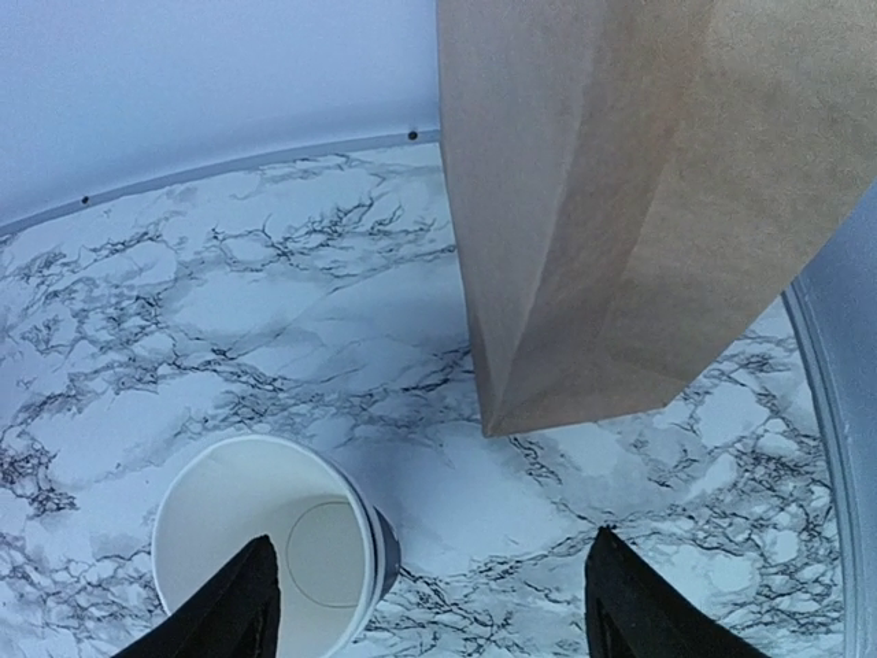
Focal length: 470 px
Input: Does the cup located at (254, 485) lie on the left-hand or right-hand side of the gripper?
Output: left
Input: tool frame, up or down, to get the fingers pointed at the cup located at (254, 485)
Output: down
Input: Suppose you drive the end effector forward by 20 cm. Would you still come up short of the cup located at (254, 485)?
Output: no
